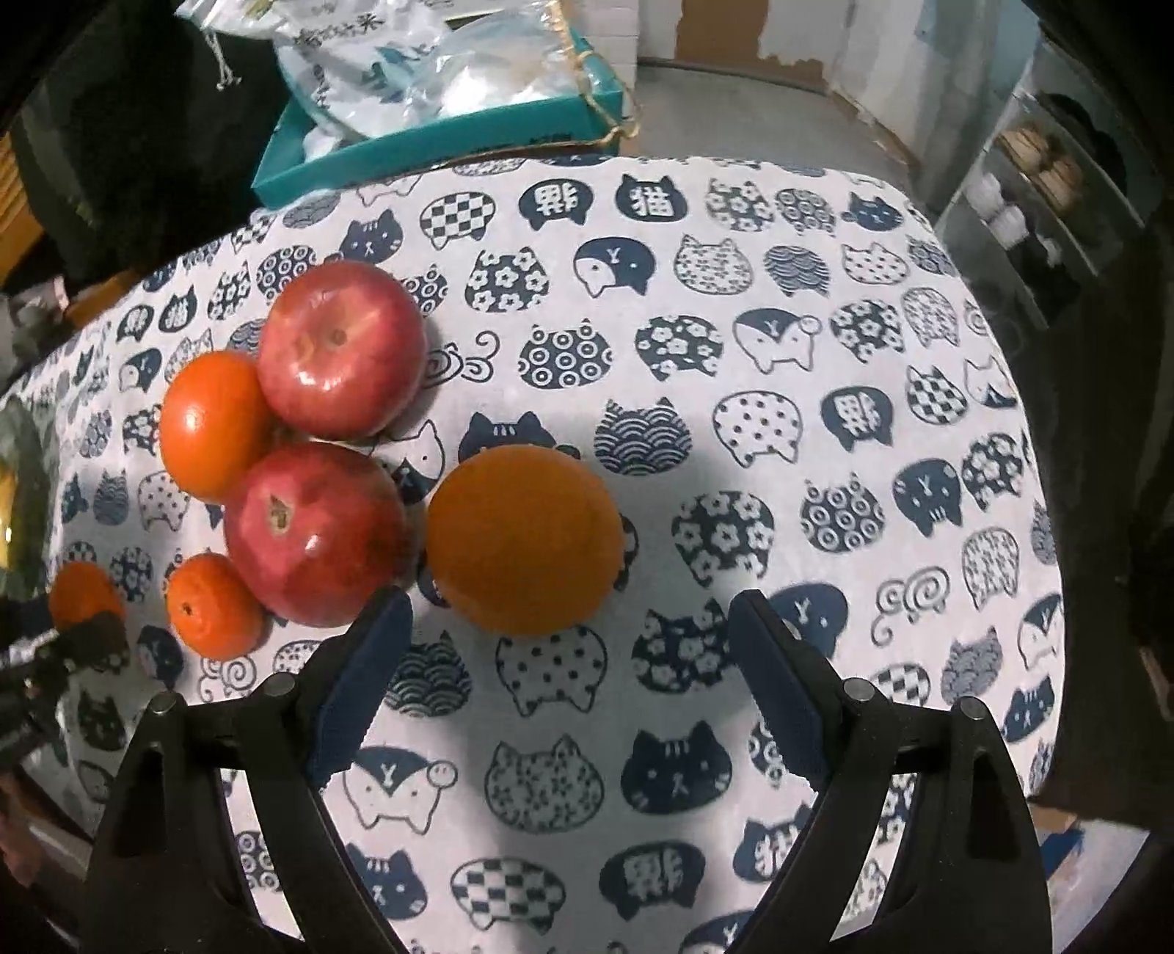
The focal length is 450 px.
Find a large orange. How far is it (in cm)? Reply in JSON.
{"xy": [525, 540], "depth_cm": 12.5}
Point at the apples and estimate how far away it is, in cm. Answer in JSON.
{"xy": [316, 533], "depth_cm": 12.0}
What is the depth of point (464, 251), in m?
0.206
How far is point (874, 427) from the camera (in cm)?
17.5
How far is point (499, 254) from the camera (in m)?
0.205
